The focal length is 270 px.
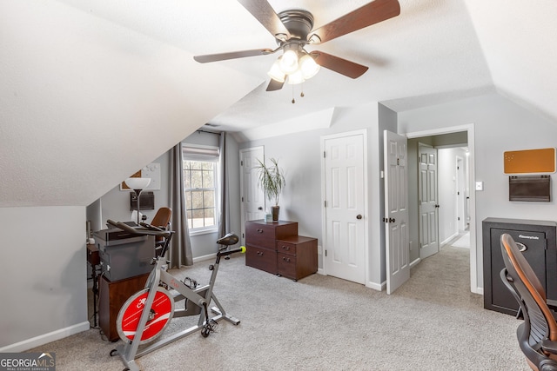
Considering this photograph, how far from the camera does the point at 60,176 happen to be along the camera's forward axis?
2219 mm

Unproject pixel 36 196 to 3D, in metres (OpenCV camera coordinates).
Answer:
(-2.02, 0.09, 2.26)

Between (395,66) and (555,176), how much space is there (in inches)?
80.3

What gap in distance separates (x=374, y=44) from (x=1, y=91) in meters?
2.34

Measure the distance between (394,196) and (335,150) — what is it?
99cm

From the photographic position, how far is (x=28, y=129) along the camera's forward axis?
5.83ft

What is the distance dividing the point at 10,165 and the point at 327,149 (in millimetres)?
3274

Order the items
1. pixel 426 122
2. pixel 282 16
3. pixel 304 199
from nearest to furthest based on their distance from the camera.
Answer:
pixel 282 16, pixel 426 122, pixel 304 199

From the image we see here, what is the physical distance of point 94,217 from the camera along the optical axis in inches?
132

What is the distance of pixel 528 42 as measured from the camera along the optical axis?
1.32 meters

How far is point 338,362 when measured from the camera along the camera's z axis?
2.01 m

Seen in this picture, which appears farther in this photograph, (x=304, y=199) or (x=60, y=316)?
(x=304, y=199)

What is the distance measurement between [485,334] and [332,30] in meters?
2.73

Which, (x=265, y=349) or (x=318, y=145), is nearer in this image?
(x=265, y=349)

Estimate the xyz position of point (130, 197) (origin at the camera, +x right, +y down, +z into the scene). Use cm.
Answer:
(-213, 18, 392)

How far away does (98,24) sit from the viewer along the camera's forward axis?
1.55 meters

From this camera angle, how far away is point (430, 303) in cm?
297

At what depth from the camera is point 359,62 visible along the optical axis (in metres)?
2.24

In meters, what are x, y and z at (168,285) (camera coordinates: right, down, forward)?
(-0.91, 0.82, 2.23)

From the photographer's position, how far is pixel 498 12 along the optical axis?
1285mm

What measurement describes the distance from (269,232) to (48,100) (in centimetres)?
294

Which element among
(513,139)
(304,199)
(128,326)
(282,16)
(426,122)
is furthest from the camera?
(304,199)

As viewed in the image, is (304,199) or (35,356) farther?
(304,199)
